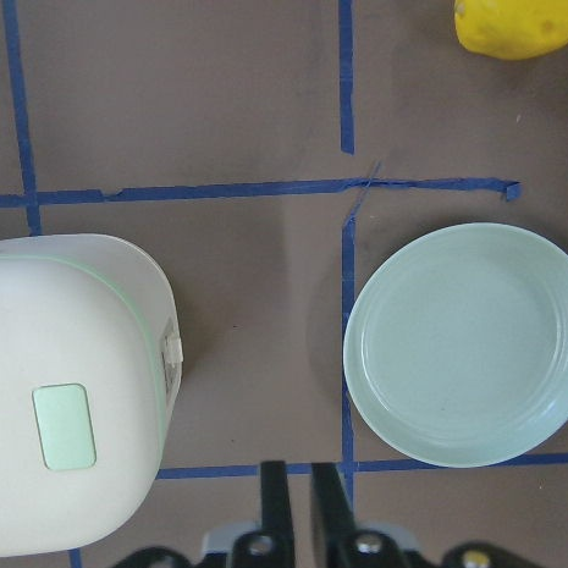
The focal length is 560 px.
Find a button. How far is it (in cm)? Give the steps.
Position in the image: (61, 403)
Endpoints: (39, 431), (91, 423)
Size in pixels = sqrt((91 - 39)^2 + (431 - 423)^2) = 53 px
Real size ≈ 2.6 cm
Depth = focal length * real size / size in pixels = 560 * 2.6 / 53 = 27.5 cm
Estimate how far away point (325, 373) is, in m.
0.468
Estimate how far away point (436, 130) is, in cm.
42.5
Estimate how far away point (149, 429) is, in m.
0.298
